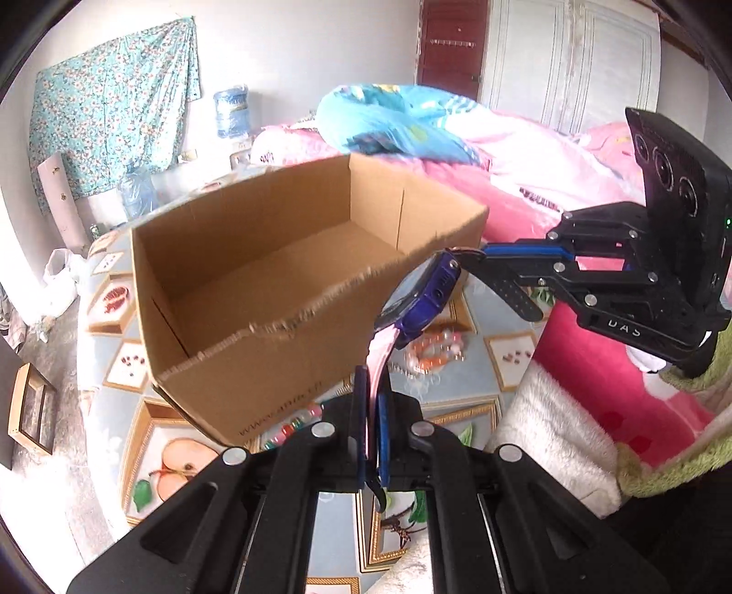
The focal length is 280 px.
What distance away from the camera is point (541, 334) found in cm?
28.8

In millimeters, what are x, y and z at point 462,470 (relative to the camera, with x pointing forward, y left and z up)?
(58, -23, -40)

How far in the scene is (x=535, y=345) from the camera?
0.913ft

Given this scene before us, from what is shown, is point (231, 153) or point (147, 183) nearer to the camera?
point (147, 183)

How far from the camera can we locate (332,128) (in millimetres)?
553

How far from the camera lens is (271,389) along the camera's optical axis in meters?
0.172

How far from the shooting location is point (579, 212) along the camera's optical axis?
16.0 cm

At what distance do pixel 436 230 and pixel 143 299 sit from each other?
30.1 centimetres

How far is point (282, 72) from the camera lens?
1569 millimetres

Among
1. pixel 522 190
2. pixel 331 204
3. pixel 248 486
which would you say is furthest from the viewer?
pixel 522 190

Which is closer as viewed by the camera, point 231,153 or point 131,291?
point 131,291

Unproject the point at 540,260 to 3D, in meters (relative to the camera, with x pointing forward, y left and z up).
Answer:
(0.151, -0.109, 0.030)

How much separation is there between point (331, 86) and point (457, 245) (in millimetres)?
2542

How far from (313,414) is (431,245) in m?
0.166

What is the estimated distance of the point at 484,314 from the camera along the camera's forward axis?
0.308 meters

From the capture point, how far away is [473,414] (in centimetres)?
22.3

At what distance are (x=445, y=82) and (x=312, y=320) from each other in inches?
125.14

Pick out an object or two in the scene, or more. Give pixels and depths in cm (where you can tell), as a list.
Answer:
- purple watch (423, 292)
- table (110, 356)
- white fluffy towel (554, 429)
- open cardboard box (275, 278): 33.2 cm
